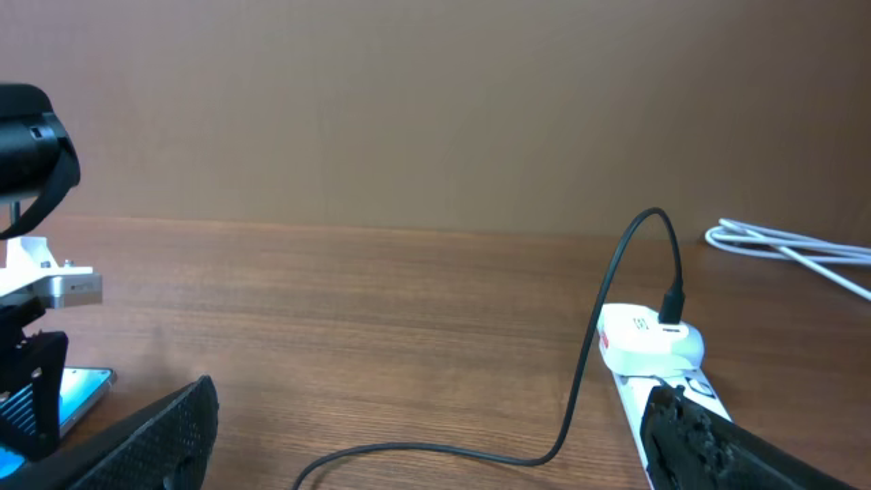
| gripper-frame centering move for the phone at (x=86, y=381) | left by 27cm, then down by 17cm |
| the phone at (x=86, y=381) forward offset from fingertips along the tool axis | 19cm |
